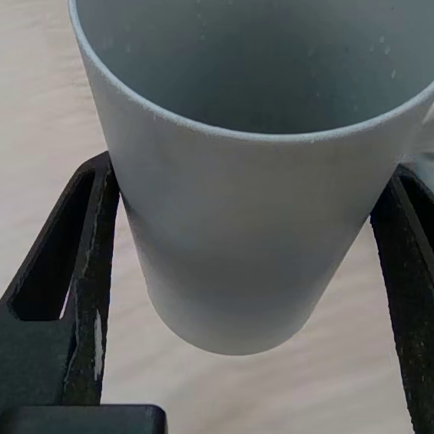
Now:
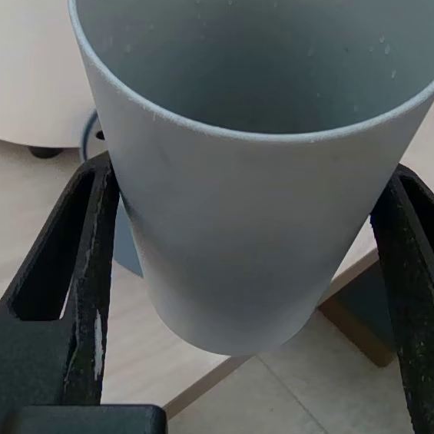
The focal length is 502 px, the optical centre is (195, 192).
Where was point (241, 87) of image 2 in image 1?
moved
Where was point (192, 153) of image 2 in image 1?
on the gripper
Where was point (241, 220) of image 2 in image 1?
on the gripper
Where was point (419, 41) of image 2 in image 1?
on the gripper
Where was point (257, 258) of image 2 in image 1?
on the gripper
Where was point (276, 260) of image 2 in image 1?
on the gripper
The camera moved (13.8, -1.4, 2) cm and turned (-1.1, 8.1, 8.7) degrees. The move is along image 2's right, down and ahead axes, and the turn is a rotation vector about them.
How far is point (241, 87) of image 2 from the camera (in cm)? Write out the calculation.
Same point in image 1: it moved, so can't triangulate
Depth by eye ≈ 14.7 cm
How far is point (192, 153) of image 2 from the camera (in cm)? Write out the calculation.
Same point in image 1: it moves with the camera, so can't triangulate
Depth by eye ≈ 8.0 cm
